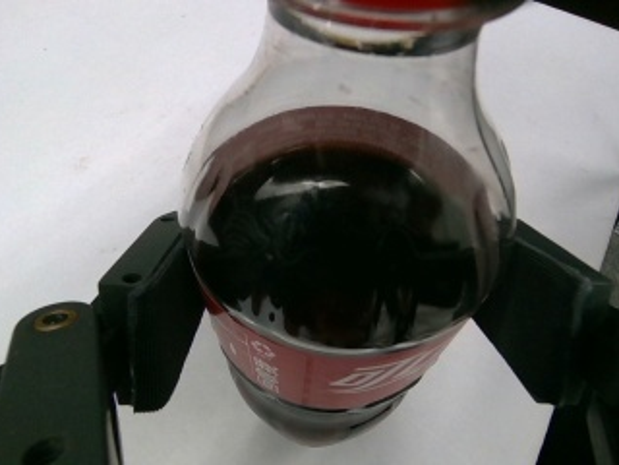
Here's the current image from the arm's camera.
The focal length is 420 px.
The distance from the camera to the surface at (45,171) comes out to 24.0 centimetres.
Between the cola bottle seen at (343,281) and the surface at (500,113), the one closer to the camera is the cola bottle seen at (343,281).
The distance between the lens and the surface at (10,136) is 25.1 centimetres.
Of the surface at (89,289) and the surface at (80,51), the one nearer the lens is the surface at (89,289).
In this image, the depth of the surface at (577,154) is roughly 28.2 centimetres.
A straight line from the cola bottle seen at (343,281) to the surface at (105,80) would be 28.6 centimetres long.
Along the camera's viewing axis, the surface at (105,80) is 28.6 centimetres out.
